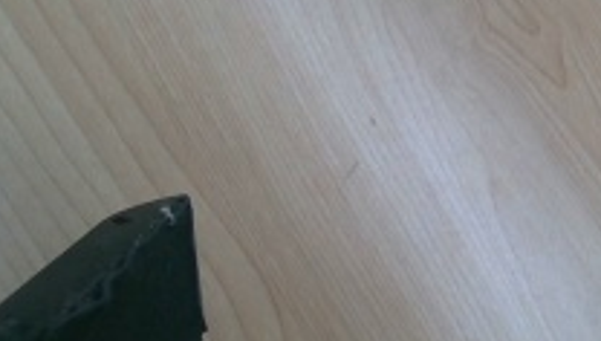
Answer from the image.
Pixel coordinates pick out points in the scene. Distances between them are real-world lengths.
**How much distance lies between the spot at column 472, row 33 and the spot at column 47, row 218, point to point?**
Looks like 178 mm.

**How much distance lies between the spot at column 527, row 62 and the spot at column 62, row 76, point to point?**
Looks like 181 mm.

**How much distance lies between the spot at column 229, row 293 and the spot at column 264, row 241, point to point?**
Looks like 23 mm.

